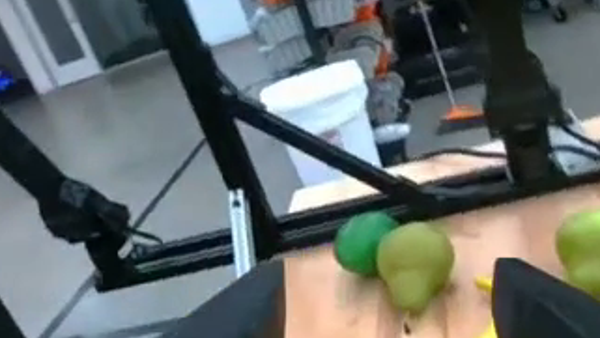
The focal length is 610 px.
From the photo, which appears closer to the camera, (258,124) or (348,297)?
(348,297)

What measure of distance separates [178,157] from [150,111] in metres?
1.12

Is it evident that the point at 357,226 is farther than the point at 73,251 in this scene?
No

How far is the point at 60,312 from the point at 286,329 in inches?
95.40

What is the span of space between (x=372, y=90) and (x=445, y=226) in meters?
2.48

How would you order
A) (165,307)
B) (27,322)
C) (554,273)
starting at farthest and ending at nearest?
(27,322)
(165,307)
(554,273)

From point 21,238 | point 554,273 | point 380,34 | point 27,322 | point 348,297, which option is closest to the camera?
point 554,273

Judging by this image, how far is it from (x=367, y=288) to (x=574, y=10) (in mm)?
4257

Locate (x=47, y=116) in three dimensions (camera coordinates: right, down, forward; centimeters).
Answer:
(-218.5, -45.1, 535.5)

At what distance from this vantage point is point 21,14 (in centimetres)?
528.1

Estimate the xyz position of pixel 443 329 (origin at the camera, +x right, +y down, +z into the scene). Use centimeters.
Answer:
(14.0, 15.6, 57.8)

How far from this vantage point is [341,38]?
297.7 centimetres

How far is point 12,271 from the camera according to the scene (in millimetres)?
3409

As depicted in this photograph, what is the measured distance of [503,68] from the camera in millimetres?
653

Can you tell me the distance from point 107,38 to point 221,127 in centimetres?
508.3

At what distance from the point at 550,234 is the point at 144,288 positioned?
91.92 inches

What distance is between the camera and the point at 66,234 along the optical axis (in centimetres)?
84.7

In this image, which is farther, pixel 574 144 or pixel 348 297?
pixel 574 144

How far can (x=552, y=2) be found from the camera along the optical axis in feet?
13.76

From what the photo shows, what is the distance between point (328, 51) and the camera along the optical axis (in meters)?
2.89

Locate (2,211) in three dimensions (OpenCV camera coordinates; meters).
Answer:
(-2.121, 0.311, 4.409)

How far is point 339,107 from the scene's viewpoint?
8.171 ft

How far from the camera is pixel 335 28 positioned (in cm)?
286.8
